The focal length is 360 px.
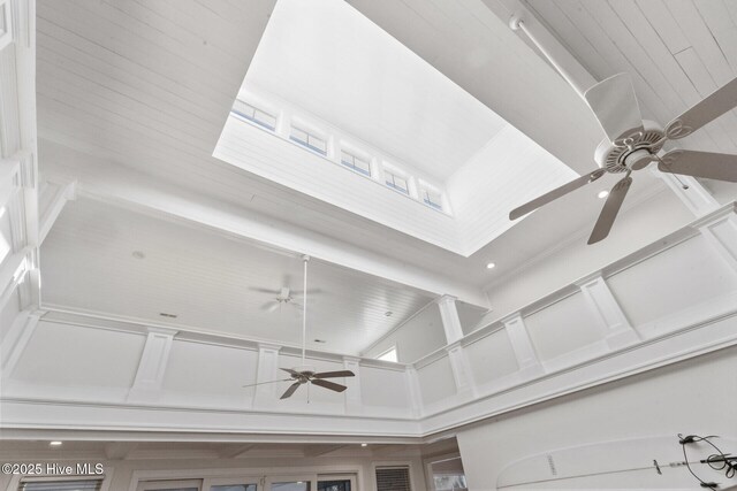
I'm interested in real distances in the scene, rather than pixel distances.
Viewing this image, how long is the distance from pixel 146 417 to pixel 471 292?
218 inches

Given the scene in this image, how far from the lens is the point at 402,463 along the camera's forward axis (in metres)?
6.70

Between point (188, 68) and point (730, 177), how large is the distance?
4494 mm

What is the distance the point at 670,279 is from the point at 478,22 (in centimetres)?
312

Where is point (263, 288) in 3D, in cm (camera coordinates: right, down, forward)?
(-200, 81, 684)

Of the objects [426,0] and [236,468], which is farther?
[236,468]

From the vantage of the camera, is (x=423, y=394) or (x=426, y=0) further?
(x=423, y=394)

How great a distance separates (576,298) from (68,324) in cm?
561

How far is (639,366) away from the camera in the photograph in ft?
11.3

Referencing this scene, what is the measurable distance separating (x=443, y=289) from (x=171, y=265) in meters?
4.71

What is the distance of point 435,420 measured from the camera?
17.5 ft

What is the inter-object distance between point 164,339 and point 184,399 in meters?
0.72

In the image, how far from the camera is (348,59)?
5367 mm

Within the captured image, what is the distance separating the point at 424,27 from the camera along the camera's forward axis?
133 inches

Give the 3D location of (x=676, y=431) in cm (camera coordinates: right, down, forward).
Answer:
(269, 163, 316)

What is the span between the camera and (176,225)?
5.20m

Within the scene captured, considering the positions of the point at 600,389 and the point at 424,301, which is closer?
the point at 600,389

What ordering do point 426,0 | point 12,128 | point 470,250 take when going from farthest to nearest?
1. point 470,250
2. point 426,0
3. point 12,128

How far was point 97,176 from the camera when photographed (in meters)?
4.29

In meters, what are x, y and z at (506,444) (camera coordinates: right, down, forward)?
(1.68, 2.44, 4.42)

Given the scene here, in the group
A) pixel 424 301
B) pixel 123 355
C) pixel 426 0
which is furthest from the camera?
pixel 424 301

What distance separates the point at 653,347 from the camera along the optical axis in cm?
343

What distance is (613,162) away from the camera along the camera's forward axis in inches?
96.6
